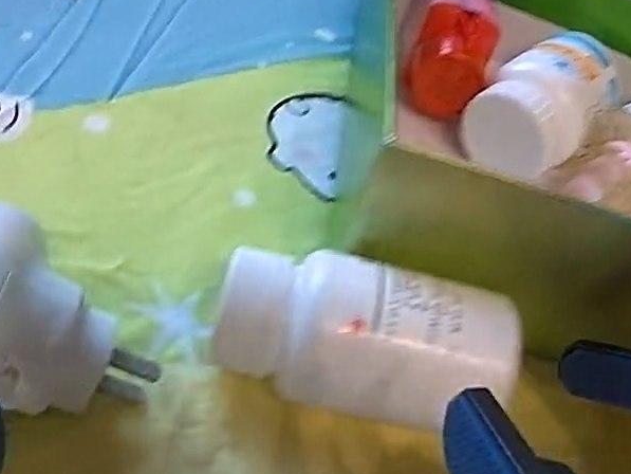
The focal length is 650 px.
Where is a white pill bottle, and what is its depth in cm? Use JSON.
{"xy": [356, 336], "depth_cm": 16.3}
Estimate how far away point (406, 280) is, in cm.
17.4
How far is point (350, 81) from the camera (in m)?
0.294
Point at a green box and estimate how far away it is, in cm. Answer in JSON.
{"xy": [586, 270], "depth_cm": 17.9}
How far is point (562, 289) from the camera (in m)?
0.187
